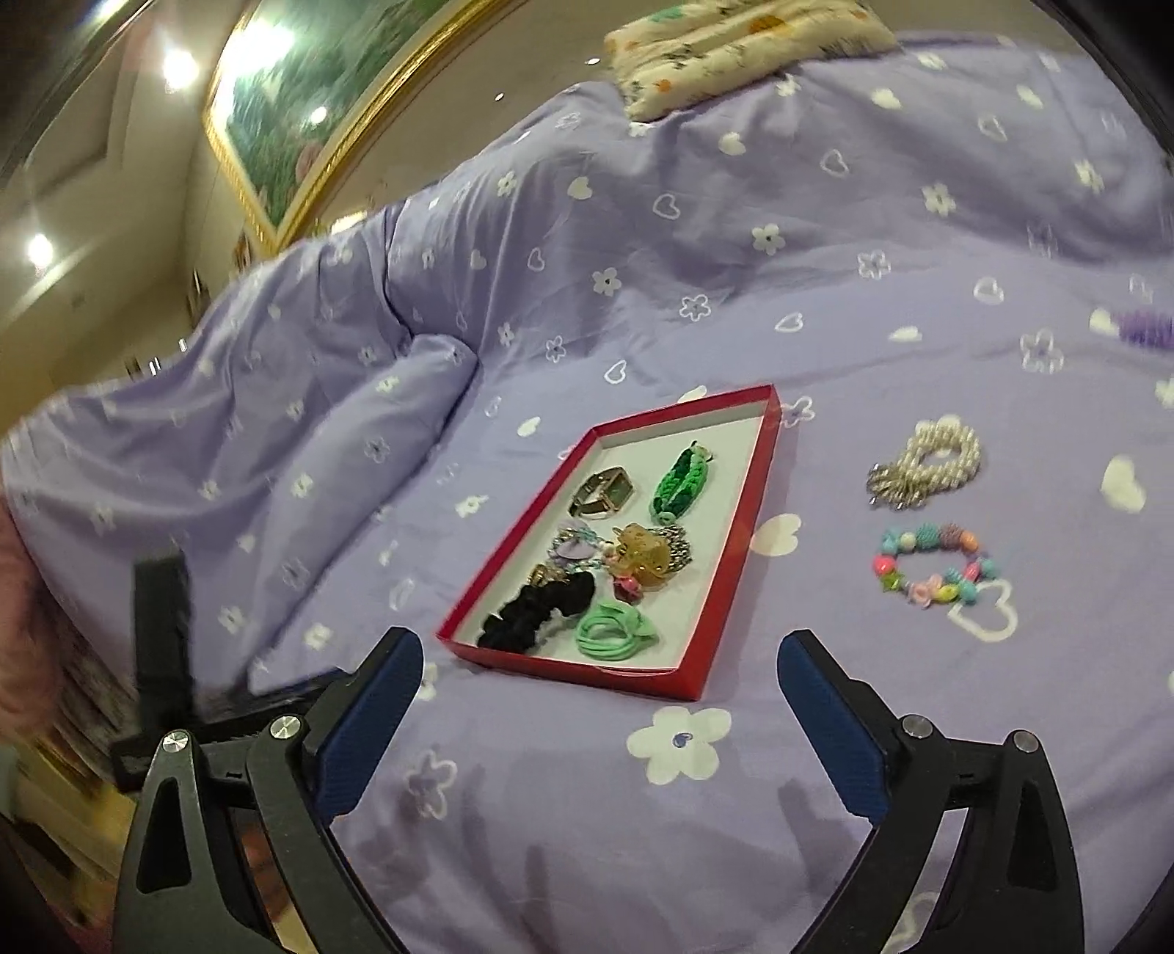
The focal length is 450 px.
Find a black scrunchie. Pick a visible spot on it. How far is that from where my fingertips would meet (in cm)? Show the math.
Where the fingertips would meet: at (600, 627), depth ≈ 12.9 cm
Black scrunchie: at (511, 630), depth ≈ 29.5 cm
Forward = object depth − fingertip depth = 29.5 − 12.9 = 16.6 cm
Right of the fingertips ≈ -5.9 cm
Down from the fingertips ≈ 5.0 cm
Straight-line distance = √(forward² + right² + down²) = √(16.6² + (-5.9)² + 5.0²) = 18.3 cm
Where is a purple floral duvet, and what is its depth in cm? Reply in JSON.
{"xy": [910, 236], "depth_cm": 37.4}
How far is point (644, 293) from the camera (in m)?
0.585
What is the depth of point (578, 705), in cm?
21.4
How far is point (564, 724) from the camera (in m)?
0.204
